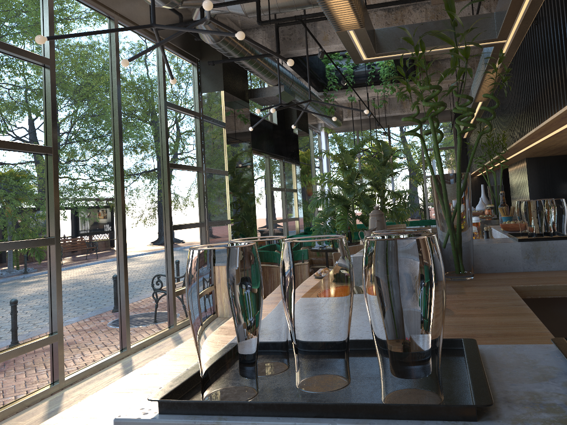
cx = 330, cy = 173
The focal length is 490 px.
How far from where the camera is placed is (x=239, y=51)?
6.43m

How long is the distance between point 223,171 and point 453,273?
17.7 feet

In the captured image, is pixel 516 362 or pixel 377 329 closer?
pixel 377 329

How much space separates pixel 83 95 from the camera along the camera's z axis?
16.4 feet

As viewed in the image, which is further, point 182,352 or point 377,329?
point 182,352

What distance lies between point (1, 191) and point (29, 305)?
99 cm

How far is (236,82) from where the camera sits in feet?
25.7

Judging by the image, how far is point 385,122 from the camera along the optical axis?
15001 millimetres

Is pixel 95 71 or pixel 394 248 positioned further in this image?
pixel 95 71

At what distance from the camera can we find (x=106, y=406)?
107cm

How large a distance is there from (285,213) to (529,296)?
919 centimetres

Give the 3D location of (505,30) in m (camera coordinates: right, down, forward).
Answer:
(0.92, -0.75, 2.59)

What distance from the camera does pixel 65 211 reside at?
4622mm

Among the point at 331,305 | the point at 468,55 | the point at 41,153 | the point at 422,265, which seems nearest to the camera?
the point at 422,265

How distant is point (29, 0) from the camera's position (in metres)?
4.39

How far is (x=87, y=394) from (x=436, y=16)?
21.3 feet

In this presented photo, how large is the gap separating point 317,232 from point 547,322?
8.44 meters

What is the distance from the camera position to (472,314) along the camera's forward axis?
5.53ft

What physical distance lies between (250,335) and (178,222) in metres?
6.28

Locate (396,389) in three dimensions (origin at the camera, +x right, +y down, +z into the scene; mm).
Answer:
(80, 261, 592)

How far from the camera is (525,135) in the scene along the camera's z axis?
5.13 m

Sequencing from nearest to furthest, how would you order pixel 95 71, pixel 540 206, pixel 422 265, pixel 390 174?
pixel 422 265, pixel 540 206, pixel 95 71, pixel 390 174

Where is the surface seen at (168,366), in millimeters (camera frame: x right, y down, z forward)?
(-437, 523, 1327)
